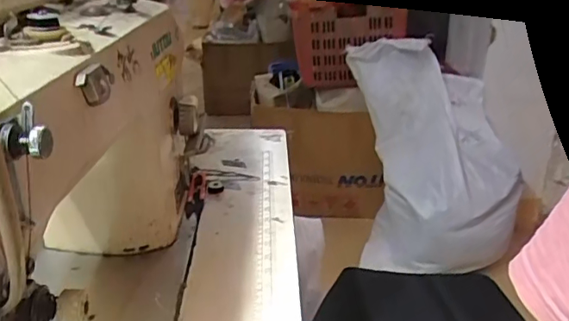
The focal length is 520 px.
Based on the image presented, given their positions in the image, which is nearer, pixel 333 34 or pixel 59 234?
pixel 59 234

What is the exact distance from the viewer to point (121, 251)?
1.810 feet

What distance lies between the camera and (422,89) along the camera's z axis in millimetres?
1579

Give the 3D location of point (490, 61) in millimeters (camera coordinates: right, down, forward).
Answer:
(624, -299, 1584)

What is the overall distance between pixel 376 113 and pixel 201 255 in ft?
3.688

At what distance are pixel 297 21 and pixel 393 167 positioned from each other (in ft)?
1.705

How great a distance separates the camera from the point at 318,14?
4.863 feet

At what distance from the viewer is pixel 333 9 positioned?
1.484 meters

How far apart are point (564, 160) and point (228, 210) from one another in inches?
58.45

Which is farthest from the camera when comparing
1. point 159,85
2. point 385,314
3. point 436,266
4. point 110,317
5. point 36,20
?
point 436,266

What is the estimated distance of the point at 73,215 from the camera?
1.651ft

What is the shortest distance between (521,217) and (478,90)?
460 mm

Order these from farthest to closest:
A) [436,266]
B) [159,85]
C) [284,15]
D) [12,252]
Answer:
[284,15] > [436,266] > [159,85] > [12,252]

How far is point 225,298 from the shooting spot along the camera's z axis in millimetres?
493

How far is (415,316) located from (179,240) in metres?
0.491

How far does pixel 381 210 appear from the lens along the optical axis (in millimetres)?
1667

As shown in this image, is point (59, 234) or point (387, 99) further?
point (387, 99)

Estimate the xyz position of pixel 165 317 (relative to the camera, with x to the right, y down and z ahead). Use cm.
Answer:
(-10.7, 14.2, 47.3)

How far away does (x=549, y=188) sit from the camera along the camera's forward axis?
68.49 inches

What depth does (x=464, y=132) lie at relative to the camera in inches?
60.61

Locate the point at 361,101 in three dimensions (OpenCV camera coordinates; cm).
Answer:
(25.3, -19.4, 171.3)

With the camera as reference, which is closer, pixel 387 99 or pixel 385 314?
pixel 385 314

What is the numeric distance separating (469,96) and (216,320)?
1.304m
